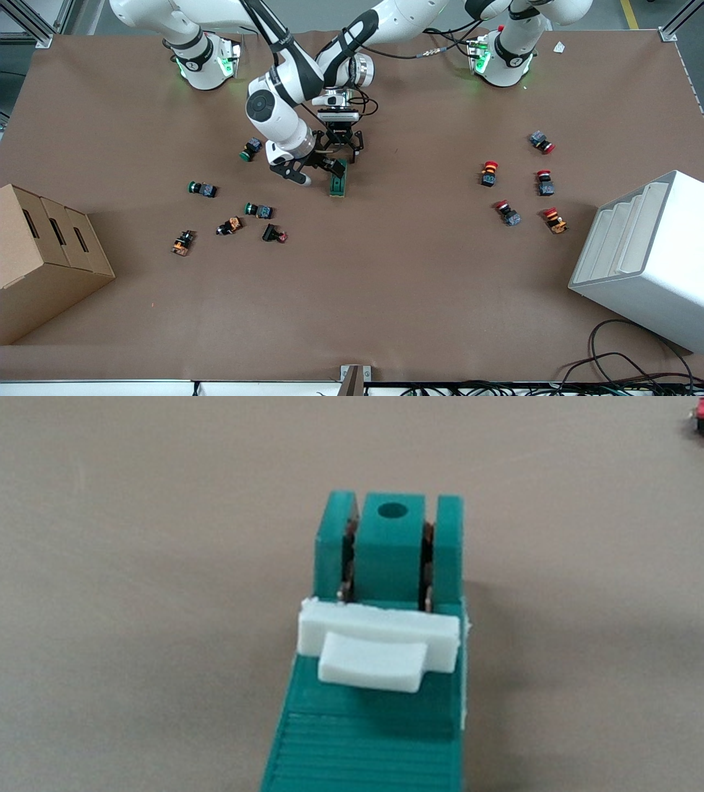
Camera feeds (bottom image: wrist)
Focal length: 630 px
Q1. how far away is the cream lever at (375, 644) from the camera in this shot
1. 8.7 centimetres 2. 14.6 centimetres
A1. 2.

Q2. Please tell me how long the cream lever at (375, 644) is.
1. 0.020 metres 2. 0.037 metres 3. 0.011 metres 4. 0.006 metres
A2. 2.

